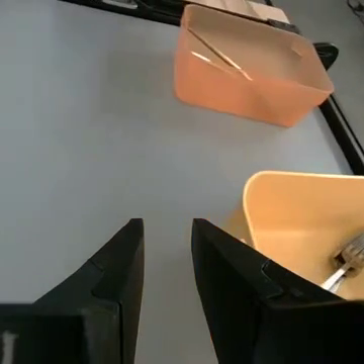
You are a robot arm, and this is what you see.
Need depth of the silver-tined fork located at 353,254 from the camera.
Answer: Approximately 30.8 centimeters
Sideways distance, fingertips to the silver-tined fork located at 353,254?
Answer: 18.7 centimeters right
